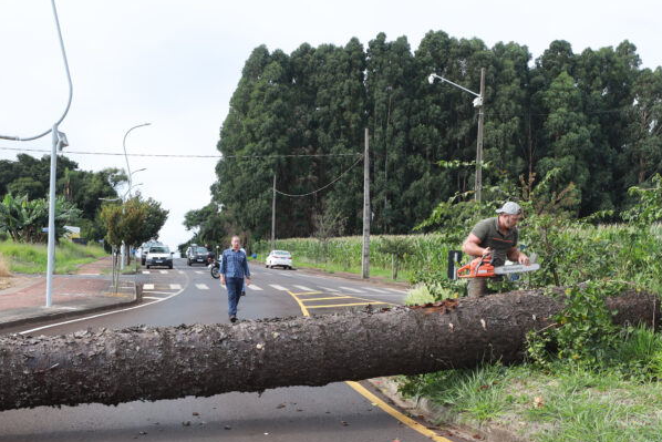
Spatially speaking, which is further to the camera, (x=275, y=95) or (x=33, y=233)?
(x=275, y=95)

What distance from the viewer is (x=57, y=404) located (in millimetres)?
5729

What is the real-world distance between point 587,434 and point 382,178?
53.2 meters

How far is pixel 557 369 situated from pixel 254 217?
6011 centimetres

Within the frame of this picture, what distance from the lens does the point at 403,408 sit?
684 cm

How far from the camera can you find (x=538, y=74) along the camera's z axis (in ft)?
200

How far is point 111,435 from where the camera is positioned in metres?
5.91

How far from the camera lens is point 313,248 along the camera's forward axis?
5764 centimetres

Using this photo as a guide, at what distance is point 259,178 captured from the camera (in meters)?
64.3

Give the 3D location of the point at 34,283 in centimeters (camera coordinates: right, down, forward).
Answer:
(-1075, 230, 2790)

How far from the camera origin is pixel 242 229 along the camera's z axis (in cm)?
6908

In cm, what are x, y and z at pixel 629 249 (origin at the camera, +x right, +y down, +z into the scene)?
(327, 31, 789)

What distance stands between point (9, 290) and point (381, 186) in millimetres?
37081

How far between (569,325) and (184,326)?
132 inches

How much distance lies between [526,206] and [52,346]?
15.9 feet

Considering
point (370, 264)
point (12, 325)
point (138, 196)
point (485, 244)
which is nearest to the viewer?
point (485, 244)

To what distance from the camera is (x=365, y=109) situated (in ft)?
210

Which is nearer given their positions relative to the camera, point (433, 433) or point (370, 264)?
point (433, 433)

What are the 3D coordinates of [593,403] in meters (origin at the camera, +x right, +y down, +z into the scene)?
(1.94, 1.34, 5.24)

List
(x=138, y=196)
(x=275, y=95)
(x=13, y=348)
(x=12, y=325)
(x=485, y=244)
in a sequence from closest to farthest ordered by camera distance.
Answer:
(x=13, y=348) → (x=485, y=244) → (x=12, y=325) → (x=138, y=196) → (x=275, y=95)

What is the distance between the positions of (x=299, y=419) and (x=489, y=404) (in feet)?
5.53

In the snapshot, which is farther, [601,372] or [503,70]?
[503,70]

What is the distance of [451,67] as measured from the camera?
6276cm
